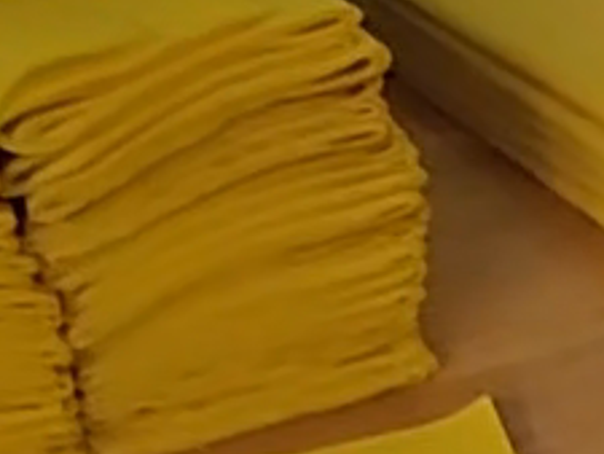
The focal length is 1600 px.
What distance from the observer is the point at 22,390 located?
0.51 metres

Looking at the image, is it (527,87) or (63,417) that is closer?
(63,417)

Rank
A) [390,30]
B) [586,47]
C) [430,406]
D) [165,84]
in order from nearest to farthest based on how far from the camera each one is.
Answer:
1. [165,84]
2. [430,406]
3. [586,47]
4. [390,30]

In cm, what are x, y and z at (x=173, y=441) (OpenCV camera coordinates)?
(-4.3, 7.1, 53.4)

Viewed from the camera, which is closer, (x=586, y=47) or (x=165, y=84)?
(x=165, y=84)

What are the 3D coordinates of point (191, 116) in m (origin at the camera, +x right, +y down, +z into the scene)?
(-0.033, -0.033, 0.489)

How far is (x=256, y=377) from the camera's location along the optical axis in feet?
1.75

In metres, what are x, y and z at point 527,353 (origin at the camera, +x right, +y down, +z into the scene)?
(0.078, 0.044, 0.553)

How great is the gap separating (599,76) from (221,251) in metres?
0.20

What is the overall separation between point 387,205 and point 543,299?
0.09 metres

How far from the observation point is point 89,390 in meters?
0.52

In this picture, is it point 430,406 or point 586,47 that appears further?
point 586,47

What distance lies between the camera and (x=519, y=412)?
519 millimetres

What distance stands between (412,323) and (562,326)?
58 mm

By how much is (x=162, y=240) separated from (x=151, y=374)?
4.7cm

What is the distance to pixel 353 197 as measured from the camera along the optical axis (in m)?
0.52

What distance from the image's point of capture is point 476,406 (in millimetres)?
514

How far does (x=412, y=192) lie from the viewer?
52.4 centimetres

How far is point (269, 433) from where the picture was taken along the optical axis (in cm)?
53.2

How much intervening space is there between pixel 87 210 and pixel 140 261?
0.03 meters

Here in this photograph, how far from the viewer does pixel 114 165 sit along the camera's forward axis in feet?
1.61

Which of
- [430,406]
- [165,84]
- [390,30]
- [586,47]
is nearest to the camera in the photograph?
[165,84]
